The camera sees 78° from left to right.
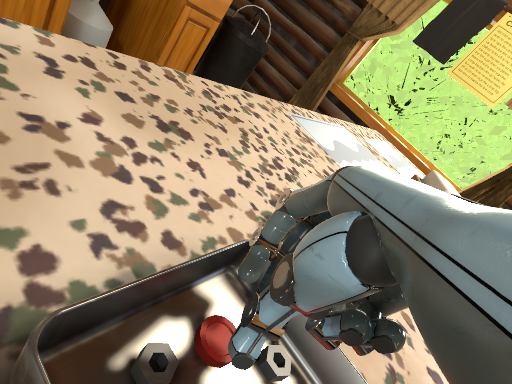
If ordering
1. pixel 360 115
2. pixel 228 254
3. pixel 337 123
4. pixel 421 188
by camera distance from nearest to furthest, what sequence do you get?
1. pixel 421 188
2. pixel 228 254
3. pixel 337 123
4. pixel 360 115

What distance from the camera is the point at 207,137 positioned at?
43.6cm

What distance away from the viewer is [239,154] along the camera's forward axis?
0.460 metres

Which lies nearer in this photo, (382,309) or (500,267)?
(500,267)

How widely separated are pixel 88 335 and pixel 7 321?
0.038m

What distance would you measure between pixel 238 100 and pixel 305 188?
49.1 cm

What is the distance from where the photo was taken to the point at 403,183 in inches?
4.19

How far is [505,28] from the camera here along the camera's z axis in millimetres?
1992

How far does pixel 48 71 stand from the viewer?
12.71 inches

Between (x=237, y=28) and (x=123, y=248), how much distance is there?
2420 mm

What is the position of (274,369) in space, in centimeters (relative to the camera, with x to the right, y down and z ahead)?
(1.3, 12.2, 21.5)

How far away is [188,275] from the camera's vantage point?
8.64 inches

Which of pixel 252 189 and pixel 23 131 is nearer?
pixel 23 131

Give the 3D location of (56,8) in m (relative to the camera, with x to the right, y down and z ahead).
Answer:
(-0.874, -0.804, 1.374)

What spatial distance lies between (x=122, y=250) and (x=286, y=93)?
9.498ft

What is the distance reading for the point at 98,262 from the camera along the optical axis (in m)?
0.208

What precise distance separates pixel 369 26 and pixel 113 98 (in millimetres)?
2565

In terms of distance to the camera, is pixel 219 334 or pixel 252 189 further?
pixel 252 189

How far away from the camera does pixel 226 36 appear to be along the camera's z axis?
2.359 metres

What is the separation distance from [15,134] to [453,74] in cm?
258.5

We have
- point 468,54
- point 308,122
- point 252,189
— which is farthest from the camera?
point 468,54

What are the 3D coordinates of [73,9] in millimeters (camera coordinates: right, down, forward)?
(-914, -914, 1570)

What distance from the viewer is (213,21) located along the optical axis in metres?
1.945
